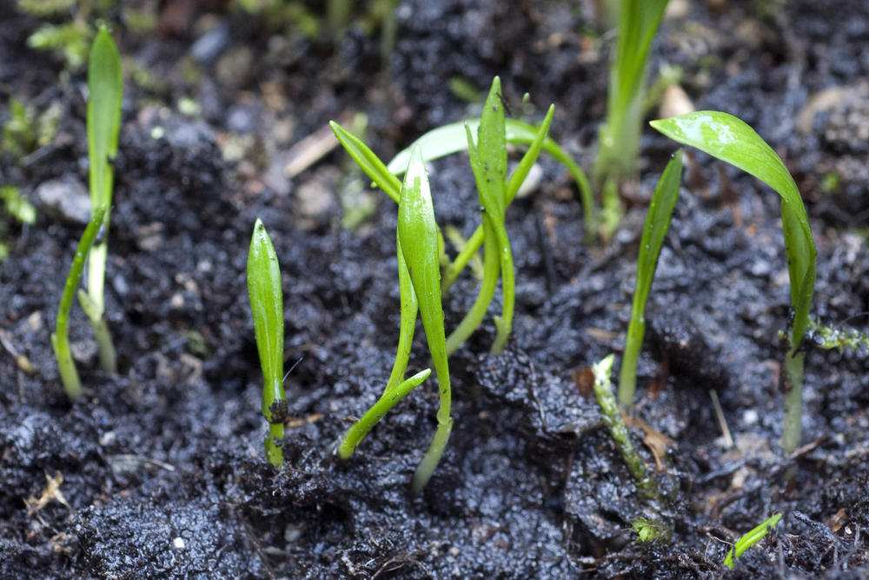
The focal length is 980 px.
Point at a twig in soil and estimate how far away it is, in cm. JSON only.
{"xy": [620, 426], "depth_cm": 13.2}
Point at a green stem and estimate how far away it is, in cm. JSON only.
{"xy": [65, 307], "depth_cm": 13.2}
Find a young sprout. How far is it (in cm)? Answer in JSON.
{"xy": [102, 177], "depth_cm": 14.4}
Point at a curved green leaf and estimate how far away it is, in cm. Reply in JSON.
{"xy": [648, 270], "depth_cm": 13.0}
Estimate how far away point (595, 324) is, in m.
0.149
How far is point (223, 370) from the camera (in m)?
0.148
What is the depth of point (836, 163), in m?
0.161
